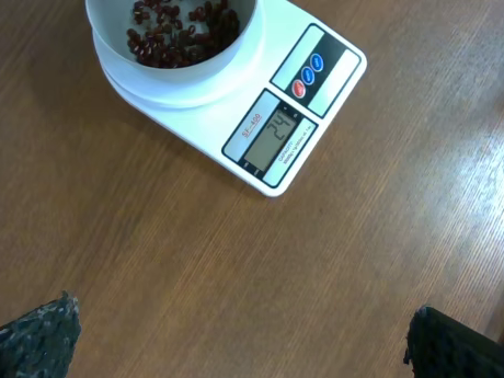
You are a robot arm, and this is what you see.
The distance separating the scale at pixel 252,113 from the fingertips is nine inches.
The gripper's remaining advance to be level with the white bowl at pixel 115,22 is nine inches.
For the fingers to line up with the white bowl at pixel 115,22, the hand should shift four inches left.
